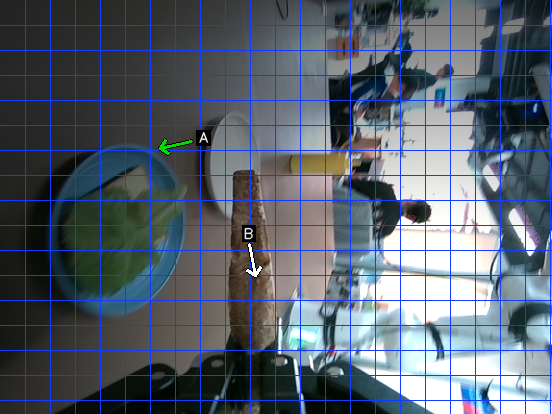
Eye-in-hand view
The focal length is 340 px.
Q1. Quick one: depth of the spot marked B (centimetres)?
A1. Approx. 13.1 cm

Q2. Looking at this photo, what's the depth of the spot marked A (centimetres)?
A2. Approx. 47.2 cm

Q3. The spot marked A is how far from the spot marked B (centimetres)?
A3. Approx. 39.3 cm

